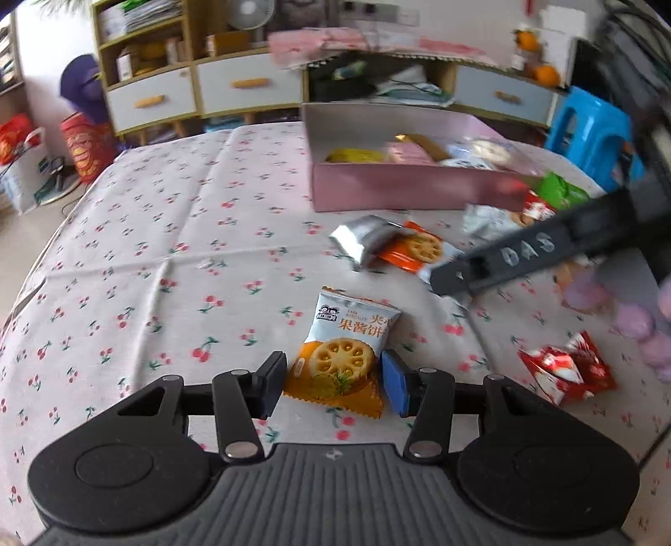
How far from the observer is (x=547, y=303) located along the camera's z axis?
198mm

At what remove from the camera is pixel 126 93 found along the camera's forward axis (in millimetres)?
794

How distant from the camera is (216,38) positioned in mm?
733

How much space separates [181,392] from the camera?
8.3 cm

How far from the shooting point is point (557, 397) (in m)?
0.129

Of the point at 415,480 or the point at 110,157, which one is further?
the point at 110,157

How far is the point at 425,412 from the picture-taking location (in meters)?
0.075

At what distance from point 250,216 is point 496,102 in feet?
3.822

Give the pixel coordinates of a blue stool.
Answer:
(587, 130)

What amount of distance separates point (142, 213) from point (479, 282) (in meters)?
0.305

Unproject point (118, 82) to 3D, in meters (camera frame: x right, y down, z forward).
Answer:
(-0.810, -0.767, 0.773)

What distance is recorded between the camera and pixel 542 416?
64 millimetres

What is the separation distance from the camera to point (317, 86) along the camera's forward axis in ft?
2.954

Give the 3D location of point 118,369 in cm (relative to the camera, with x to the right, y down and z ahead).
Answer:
(-13.5, 5.2, 15.8)

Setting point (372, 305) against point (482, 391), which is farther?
point (372, 305)

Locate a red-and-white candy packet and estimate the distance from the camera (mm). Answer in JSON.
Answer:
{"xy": [566, 365], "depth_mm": 129}

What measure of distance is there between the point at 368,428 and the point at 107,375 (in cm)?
16.1

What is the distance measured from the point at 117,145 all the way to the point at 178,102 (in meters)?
0.408

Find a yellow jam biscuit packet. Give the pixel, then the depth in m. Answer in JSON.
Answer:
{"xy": [342, 348], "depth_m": 0.147}

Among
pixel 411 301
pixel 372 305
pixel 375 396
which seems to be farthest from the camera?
pixel 411 301
